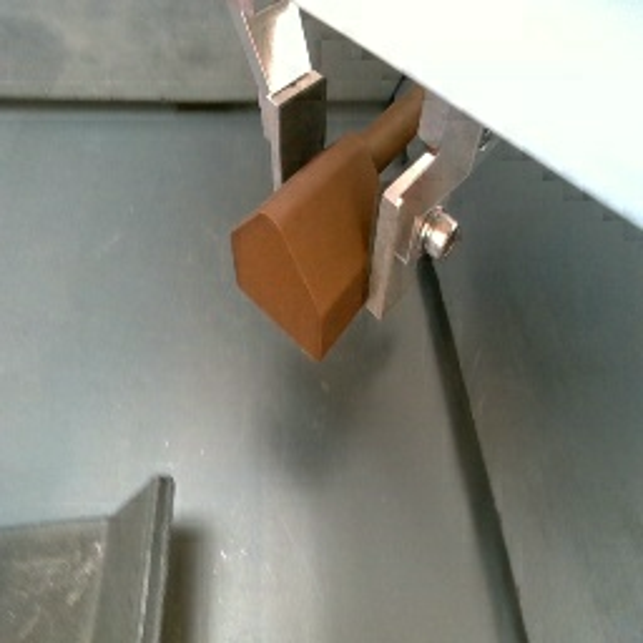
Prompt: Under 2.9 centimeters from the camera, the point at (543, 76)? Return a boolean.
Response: False

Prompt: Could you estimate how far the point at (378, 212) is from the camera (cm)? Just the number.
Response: 11.9

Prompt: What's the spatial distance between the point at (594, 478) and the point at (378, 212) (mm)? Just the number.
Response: 103

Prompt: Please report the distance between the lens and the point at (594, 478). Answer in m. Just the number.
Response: 0.135

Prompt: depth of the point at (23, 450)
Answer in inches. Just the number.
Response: 6.5

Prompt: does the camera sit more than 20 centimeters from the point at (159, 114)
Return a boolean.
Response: True

